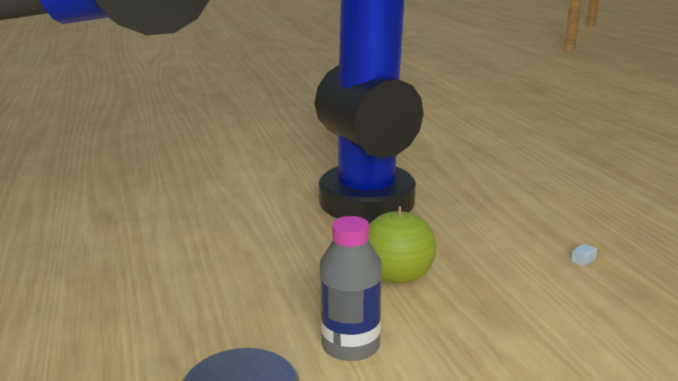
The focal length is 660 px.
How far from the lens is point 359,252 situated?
1.764ft

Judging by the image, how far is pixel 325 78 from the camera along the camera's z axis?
0.818 m

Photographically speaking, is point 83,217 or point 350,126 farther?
point 83,217

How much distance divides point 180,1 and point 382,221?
0.288 m

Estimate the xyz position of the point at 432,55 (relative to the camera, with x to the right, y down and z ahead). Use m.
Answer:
(0.234, -0.339, 1.663)

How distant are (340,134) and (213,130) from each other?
403 millimetres

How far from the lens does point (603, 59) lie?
1604mm

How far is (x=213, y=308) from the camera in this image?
644 millimetres

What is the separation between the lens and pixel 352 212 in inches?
31.50

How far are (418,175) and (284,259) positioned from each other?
0.964ft

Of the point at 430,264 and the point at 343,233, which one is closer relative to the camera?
the point at 343,233

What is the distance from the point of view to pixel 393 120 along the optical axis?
30.31 inches

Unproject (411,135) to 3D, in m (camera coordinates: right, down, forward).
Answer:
(0.086, -0.065, 0.790)

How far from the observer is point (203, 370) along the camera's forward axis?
0.399 metres

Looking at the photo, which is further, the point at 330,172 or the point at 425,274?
the point at 330,172

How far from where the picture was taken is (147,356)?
57.6cm

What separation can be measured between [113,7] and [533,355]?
1.441ft
